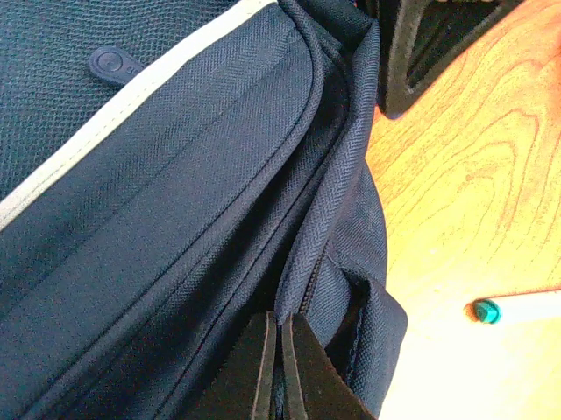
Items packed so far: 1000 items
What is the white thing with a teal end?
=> A marker or pen
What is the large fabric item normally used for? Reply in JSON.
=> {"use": "carrying belongings"}
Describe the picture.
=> A dark navy fabric bag with a pale trim strip lies on a wood-grain surface, near a white pen-like object with a teal end.
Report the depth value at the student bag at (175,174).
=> 12.0 cm
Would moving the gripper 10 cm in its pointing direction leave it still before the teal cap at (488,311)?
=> no
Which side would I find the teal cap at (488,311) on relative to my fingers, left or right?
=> right
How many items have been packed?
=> 1000 items have been packed so far.
